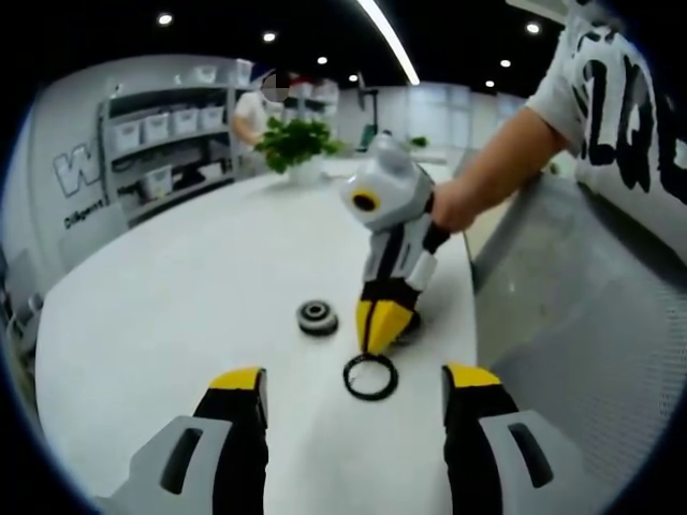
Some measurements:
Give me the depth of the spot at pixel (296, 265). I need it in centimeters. I'd estimate 35.1 cm.
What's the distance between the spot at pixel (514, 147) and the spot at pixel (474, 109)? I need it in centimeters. ~509.3 cm
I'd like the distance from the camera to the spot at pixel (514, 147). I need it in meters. Around 0.200 m.
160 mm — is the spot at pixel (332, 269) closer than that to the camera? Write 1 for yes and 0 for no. 0
